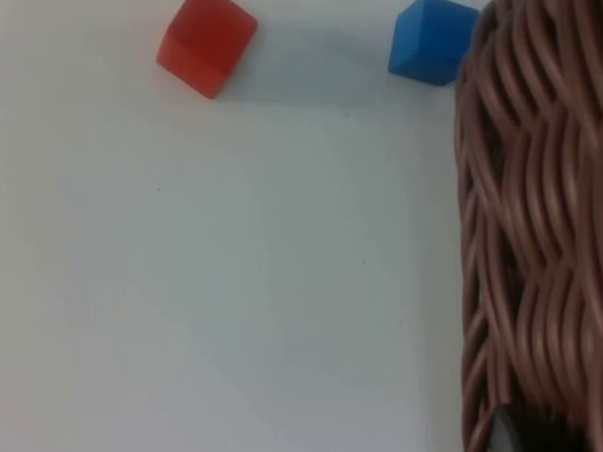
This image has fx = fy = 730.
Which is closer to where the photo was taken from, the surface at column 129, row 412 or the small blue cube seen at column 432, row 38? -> the surface at column 129, row 412
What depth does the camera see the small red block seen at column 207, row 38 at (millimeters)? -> 294 mm
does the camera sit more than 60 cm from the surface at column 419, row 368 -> no
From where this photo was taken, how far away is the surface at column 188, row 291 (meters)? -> 0.302 m
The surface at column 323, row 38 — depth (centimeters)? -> 34.7 cm
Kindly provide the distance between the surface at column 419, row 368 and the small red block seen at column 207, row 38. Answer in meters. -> 0.172 m
